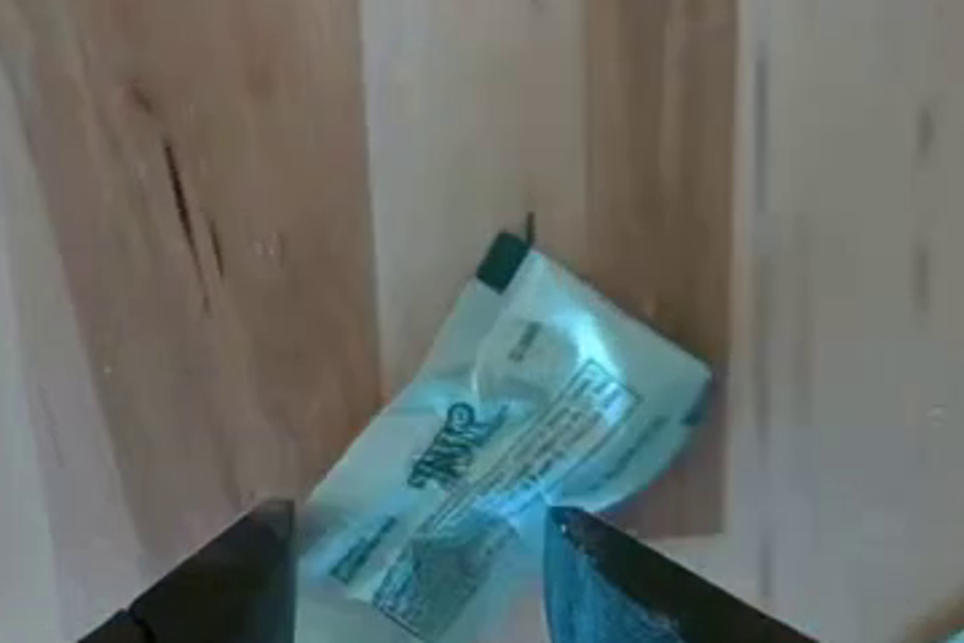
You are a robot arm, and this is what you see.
**Question:** In order to align with the packet near (542,419), should the arm translate left or right? Answer in JSON.
**Answer:** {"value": "right"}

